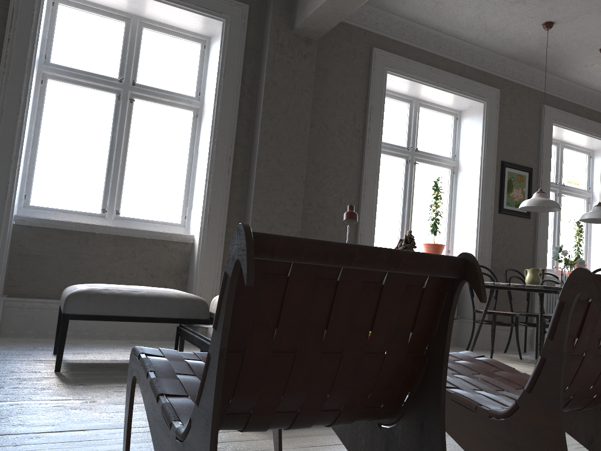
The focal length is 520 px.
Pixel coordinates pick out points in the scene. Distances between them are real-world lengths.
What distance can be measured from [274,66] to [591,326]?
12.2 ft

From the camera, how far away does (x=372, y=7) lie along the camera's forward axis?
508 cm

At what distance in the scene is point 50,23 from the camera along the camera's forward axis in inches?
167

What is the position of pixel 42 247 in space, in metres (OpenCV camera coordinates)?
(-2.15, 0.17, 3.98)

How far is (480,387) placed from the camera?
1721mm

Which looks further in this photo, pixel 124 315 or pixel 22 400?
pixel 124 315

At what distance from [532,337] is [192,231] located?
13.5 feet

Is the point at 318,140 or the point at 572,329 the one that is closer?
the point at 572,329

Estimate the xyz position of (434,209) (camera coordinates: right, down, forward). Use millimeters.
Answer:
(1253, -181, 5833)

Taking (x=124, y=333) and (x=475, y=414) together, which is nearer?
(x=475, y=414)

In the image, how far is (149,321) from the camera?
10.1 feet

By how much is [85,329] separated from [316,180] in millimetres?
2327

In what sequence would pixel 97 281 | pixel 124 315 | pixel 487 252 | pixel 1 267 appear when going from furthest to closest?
1. pixel 487 252
2. pixel 97 281
3. pixel 1 267
4. pixel 124 315

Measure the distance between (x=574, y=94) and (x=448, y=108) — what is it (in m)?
1.83

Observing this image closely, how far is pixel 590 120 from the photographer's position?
685cm

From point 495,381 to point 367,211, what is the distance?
3351 millimetres

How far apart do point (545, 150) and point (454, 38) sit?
1885 mm

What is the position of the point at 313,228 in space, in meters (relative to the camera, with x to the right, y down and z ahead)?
(-0.09, 0.02, 4.84)

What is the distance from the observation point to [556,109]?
6.48 meters

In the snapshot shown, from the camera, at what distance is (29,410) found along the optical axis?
2115mm

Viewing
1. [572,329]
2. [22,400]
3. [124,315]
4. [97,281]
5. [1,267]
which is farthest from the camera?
[97,281]

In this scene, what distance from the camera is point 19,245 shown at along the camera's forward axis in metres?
3.91

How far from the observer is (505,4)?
4849mm
